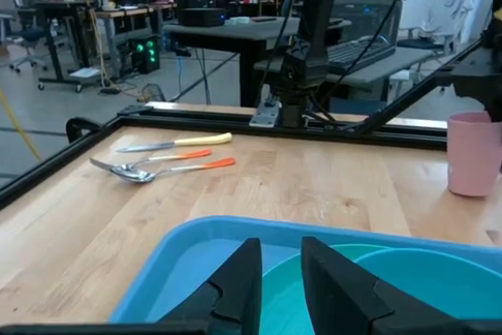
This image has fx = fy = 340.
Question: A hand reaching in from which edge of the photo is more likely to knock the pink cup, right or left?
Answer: right

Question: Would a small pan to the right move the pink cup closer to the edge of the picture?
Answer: no

